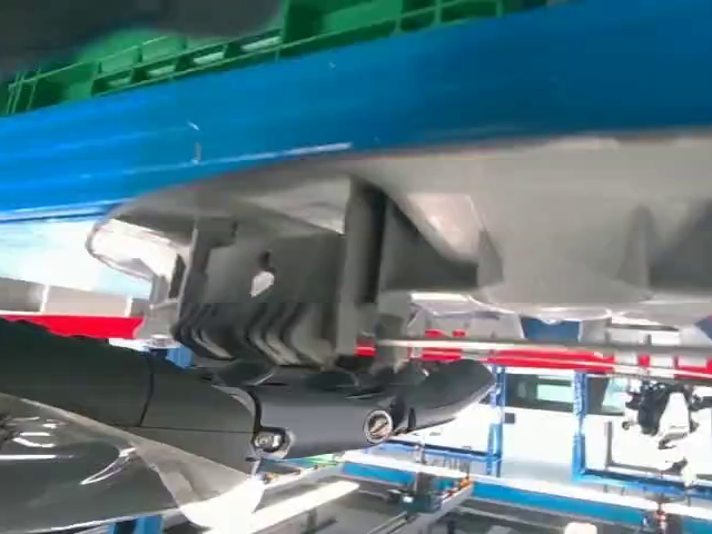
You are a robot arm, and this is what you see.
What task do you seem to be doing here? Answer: Handling a grey moulded part
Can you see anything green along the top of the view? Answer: Yes, there is something green with ribs along the top.
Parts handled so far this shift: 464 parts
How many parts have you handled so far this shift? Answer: I have handled 464 parts so far this shift.
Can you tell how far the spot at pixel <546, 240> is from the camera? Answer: 11.4 centimeters
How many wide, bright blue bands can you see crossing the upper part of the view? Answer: There is one wide blue band.
